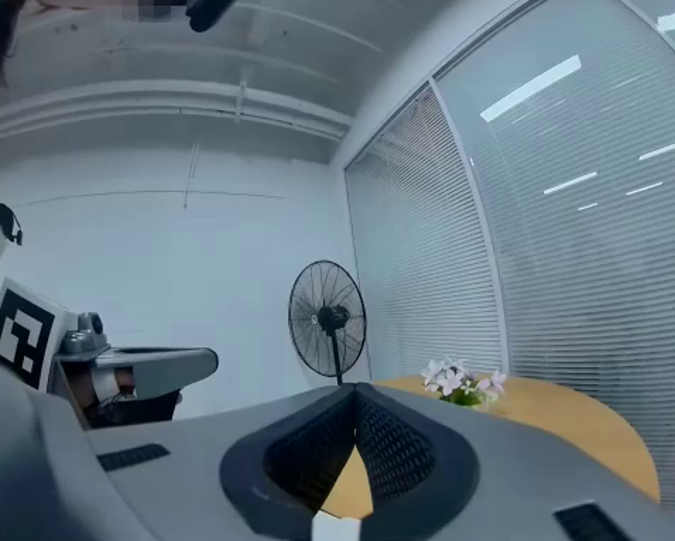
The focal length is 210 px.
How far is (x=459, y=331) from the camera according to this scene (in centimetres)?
96.8

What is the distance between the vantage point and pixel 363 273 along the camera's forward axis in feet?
5.719

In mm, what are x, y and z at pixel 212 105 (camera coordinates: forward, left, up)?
(1390, 1056, 1359)

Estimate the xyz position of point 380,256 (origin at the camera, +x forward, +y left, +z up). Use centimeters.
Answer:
(154.9, -31.8, 10.6)

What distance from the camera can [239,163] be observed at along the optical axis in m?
1.843

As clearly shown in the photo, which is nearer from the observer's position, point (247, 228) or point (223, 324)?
point (223, 324)

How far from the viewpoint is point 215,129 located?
1.812 metres

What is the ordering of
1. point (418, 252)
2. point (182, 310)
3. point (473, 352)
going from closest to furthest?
1. point (473, 352)
2. point (418, 252)
3. point (182, 310)

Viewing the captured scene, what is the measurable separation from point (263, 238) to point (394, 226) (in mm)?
1090

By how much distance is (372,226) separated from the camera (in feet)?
5.373

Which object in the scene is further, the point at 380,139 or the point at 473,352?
the point at 380,139

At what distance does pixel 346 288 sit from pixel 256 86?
232.8 centimetres

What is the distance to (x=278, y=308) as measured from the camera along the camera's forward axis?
5.566ft

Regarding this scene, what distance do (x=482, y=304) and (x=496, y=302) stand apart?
75mm

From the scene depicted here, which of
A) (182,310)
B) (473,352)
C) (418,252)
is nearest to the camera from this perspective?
(473,352)

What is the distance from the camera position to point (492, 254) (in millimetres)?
809

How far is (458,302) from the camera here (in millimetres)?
982

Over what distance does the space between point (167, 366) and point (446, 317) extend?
3.839 ft

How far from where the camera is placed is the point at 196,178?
1648mm

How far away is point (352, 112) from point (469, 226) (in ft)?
5.742

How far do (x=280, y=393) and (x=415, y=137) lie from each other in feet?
6.958

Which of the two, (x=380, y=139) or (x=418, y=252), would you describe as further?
(x=380, y=139)

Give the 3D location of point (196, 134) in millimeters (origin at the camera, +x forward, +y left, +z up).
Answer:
(1719, 1404, 1329)
